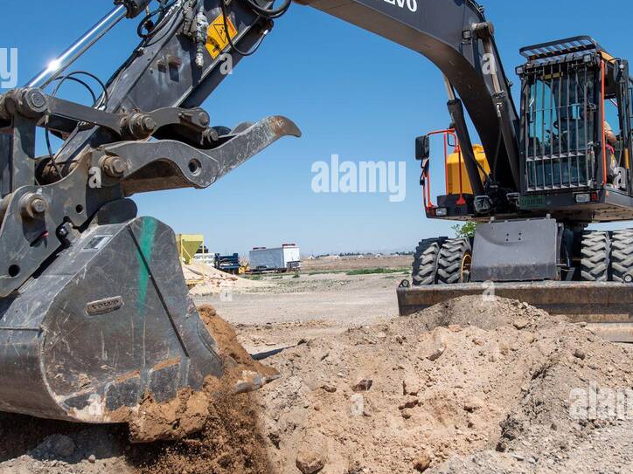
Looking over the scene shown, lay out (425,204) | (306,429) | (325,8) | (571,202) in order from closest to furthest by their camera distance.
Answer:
(306,429) → (325,8) → (571,202) → (425,204)

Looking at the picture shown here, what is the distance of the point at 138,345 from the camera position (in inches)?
163

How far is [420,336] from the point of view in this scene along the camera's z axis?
251 inches

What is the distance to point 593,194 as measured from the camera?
8.44m

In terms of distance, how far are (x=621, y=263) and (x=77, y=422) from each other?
630cm

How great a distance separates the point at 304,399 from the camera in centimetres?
502

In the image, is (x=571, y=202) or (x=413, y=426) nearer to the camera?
(x=413, y=426)

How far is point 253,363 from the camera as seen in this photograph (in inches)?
215

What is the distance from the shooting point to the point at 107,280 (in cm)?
406

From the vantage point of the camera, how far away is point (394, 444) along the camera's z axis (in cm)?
484

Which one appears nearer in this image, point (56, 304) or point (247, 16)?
point (56, 304)

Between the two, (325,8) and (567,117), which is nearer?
(325,8)

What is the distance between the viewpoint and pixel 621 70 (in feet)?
29.0

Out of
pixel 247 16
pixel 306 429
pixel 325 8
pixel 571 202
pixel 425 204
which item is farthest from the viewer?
pixel 425 204

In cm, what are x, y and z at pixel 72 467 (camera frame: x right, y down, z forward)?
(-126, 119, 385)

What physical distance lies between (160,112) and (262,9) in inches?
63.3

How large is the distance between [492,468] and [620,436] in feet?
3.28

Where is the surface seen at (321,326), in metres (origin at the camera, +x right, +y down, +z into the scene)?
(0.09, 1.54, 12.53)

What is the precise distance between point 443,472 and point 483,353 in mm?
1921

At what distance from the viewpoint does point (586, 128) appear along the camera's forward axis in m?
8.64

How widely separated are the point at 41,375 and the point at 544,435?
2.98 m

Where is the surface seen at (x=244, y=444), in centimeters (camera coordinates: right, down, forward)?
(-42, 124, 436)

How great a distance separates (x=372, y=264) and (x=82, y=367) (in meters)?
71.0
